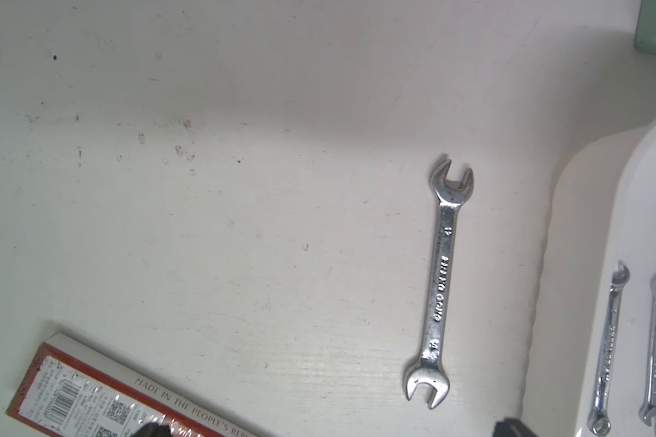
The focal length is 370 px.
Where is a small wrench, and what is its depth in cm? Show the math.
Location: (426, 369)
Edges: (427, 383), (450, 183)
Apparent size = √((450 - 427)² + (383 - 183)²) = 201 px
Physical size ≈ 12.3 cm
Depth = focal length · physical size / apparent size = 370 · 12.3 / 201 = 22.6 cm
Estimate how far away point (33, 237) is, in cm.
21.8
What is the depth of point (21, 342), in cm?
22.4
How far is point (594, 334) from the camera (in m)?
0.18
